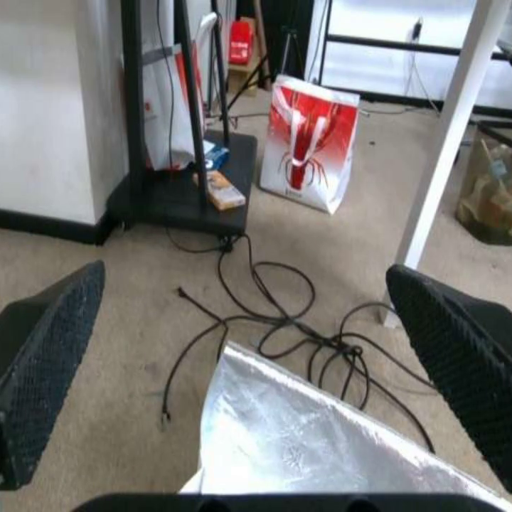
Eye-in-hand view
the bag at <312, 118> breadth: 11.7 inches.
